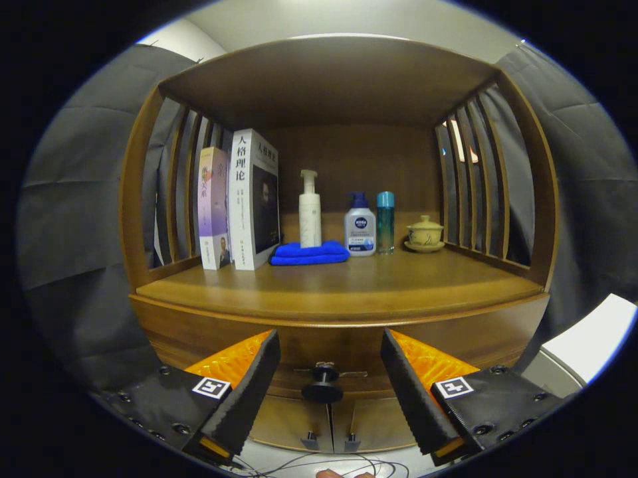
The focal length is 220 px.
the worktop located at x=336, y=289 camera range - 24.6 centimetres
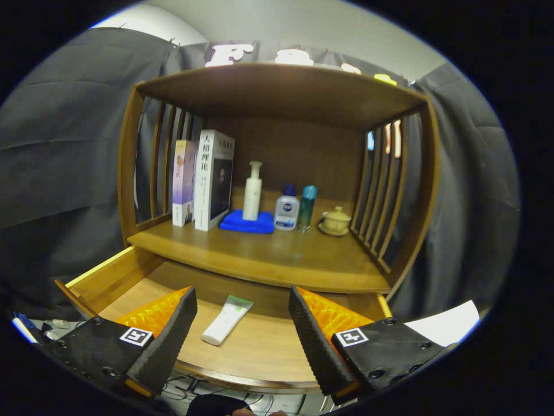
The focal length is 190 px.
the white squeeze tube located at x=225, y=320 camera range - 25.6 centimetres
